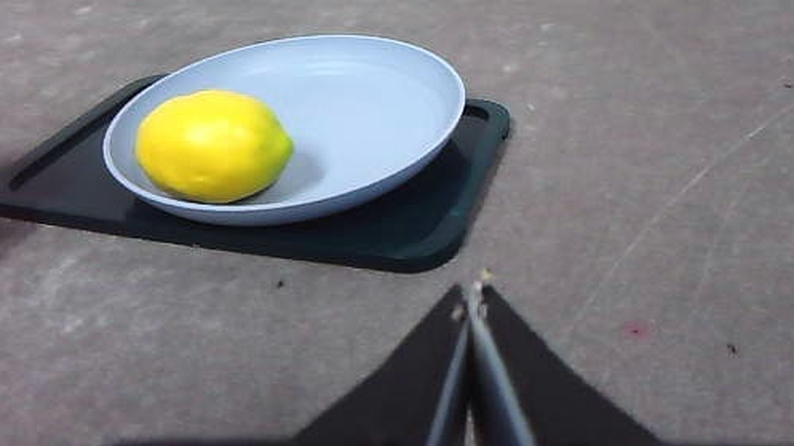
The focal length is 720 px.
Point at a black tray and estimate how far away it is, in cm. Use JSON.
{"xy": [406, 230], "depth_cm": 35.1}
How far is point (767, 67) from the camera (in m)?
0.499
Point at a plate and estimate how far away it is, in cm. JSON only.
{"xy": [368, 106], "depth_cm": 44.7}
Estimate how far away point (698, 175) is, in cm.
39.1
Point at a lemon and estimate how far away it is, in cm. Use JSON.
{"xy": [211, 146], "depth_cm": 34.1}
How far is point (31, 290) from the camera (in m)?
0.332
